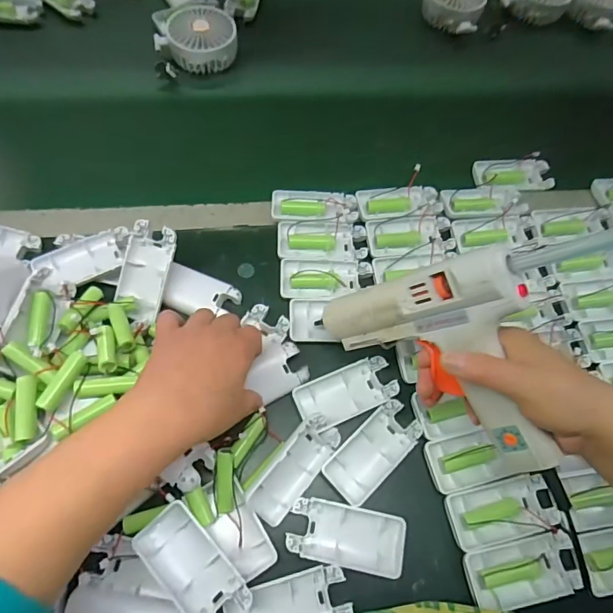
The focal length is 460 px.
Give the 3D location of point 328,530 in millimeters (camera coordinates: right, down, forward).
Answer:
(18, 188, 386)

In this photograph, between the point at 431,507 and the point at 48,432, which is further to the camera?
the point at 431,507

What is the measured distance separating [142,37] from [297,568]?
2.191 ft

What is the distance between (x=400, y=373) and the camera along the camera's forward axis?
1.467 feet

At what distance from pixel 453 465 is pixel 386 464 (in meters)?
0.06

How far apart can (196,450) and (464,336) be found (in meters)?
0.23

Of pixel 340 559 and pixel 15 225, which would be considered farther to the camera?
pixel 15 225

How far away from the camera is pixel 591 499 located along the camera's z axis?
433 millimetres

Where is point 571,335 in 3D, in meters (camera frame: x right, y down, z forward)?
(0.271, 0.029, 0.470)

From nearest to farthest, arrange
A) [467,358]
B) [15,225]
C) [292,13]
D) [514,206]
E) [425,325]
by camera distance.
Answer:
[467,358] < [425,325] < [15,225] < [514,206] < [292,13]

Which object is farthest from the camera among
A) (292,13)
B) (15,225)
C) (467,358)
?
(292,13)

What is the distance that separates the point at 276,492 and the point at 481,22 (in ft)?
2.35

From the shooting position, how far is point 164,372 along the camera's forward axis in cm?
32.5

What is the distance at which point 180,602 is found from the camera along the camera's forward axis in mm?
335

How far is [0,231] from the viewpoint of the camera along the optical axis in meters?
0.47

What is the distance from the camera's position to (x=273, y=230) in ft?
1.61

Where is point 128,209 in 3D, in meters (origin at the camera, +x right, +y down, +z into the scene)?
(-0.195, -0.106, 0.503)

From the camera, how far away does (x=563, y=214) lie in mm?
537

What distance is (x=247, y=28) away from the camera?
26.12 inches

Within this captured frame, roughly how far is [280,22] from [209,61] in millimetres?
160

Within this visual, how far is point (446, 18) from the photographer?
2.198 feet

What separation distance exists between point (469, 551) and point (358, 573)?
0.09 metres
